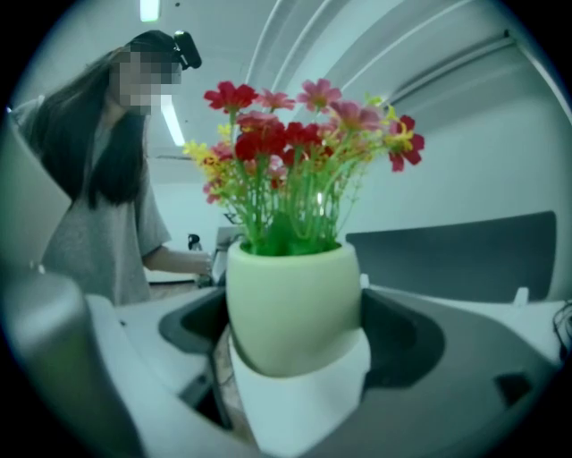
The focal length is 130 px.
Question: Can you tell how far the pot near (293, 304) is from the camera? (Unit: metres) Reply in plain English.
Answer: Along the camera's viewing axis, the pot near (293, 304) is 0.055 m out.

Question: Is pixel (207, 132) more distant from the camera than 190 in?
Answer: no

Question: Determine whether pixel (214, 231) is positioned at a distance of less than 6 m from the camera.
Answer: yes

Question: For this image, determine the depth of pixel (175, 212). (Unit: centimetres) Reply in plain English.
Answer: In camera coordinates, pixel (175, 212) has a depth of 285.5 cm.

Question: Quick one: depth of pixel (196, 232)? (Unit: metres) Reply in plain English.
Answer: The range from the camera to pixel (196, 232) is 3.002 m.

